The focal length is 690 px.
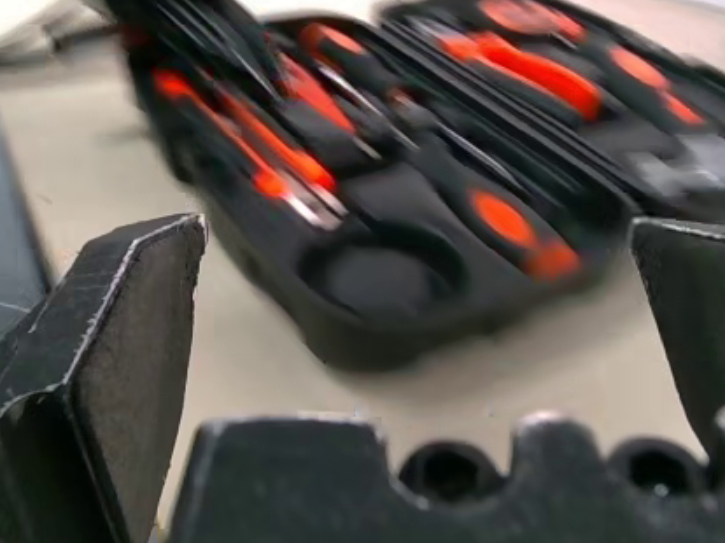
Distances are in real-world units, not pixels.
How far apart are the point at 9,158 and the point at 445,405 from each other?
0.736 ft

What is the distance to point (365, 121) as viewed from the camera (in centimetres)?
31.7

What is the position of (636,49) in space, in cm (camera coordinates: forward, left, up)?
(39.3, -16.1, 13.0)

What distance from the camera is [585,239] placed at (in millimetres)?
269

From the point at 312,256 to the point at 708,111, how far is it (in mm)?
233

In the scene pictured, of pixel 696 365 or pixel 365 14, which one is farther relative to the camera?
pixel 365 14

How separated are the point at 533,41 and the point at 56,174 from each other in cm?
27.5

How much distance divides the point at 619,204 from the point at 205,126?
0.578ft

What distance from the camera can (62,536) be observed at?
0.212 feet

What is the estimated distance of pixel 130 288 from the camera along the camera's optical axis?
7.2 cm

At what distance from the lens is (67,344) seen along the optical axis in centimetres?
6.3

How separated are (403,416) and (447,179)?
105 millimetres

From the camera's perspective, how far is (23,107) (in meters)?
0.342

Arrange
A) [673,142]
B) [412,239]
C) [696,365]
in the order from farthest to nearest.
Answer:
[673,142]
[412,239]
[696,365]

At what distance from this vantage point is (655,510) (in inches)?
1.84

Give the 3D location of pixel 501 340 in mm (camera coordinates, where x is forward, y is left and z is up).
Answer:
(240, -48, -23)

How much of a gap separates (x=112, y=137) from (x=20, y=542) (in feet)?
0.963

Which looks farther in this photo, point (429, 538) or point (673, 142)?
point (673, 142)

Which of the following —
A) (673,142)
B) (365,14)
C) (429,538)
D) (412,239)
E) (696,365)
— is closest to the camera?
(429,538)

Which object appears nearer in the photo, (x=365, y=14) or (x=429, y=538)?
(x=429, y=538)

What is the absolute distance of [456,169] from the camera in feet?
0.930

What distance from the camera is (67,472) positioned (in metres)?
0.064

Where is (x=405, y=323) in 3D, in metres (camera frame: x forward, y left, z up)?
(0.213, -0.013, -0.015)
